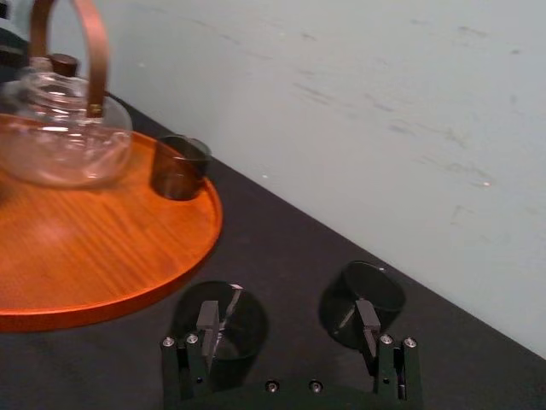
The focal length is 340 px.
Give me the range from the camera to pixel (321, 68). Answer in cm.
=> 45.0 cm
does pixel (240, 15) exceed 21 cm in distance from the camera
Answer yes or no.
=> Yes
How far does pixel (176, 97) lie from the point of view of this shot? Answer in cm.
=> 58.2 cm
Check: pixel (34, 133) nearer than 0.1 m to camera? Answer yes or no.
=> No
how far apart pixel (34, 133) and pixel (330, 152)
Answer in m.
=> 0.352 m
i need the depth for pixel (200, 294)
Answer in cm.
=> 25.6 cm
